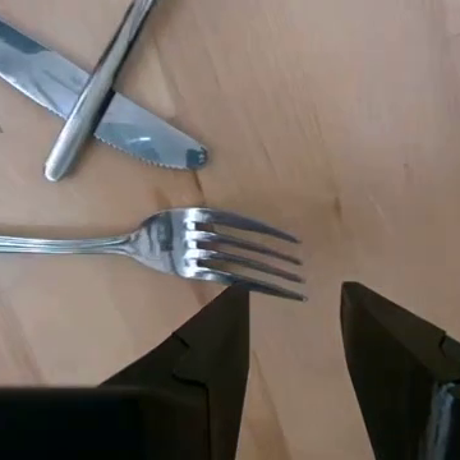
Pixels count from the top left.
**Question:** Which half of the picture (left or right) would you mask so that the knife at pixel (45,76) stays visible? Format: JSON
**Answer:** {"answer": "right"}

**Question:** To find the knife at pixel (45,76) in a copy of this photo rotated 180 degrees, should you look on the left or right? Format: JSON
**Answer:** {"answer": "right"}

**Question:** Relative to the gripper in the camera image, which side does the silver fork at pixel (173,244) occupy, right or left? Format: JSON
**Answer:** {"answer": "left"}

